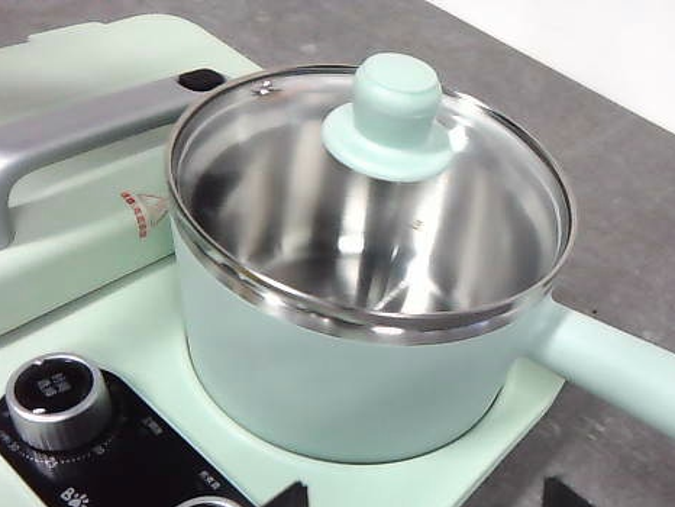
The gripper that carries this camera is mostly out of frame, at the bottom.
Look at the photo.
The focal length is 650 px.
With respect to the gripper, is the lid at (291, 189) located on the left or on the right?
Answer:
left
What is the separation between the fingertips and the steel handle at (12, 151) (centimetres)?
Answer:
22.7 centimetres
